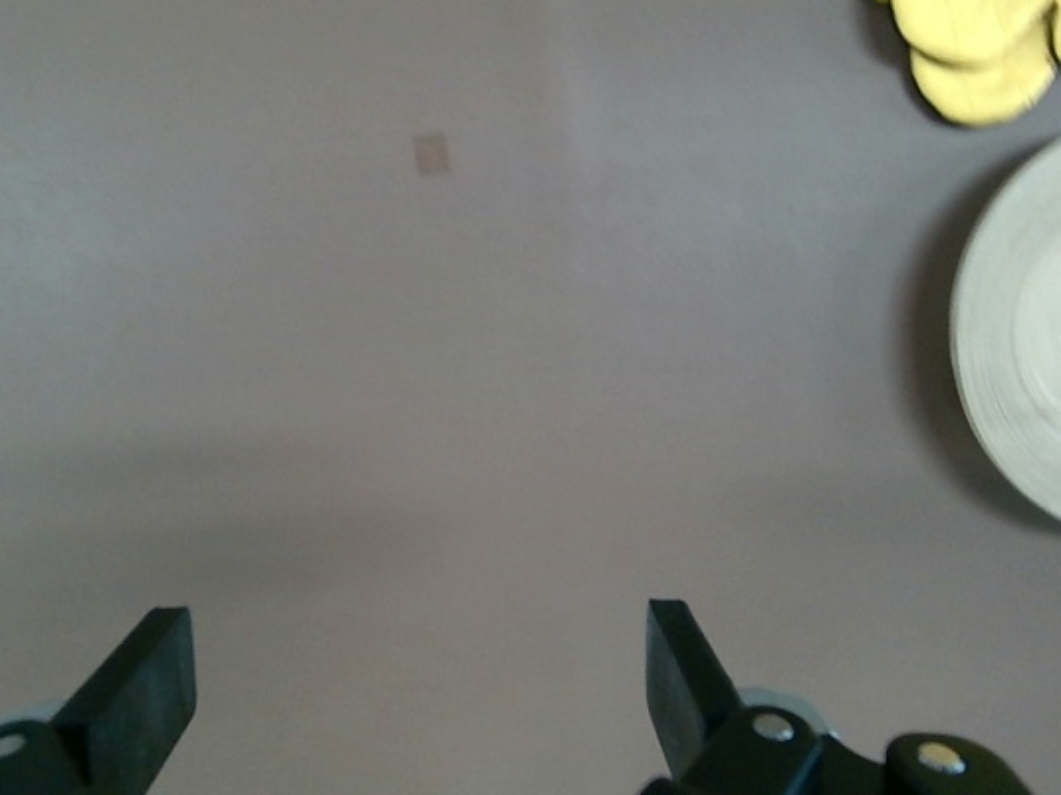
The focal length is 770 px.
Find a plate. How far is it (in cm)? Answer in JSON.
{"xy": [1028, 280], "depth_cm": 54.3}
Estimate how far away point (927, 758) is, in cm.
9.5
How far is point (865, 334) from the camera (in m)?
0.566
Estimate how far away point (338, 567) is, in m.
0.568
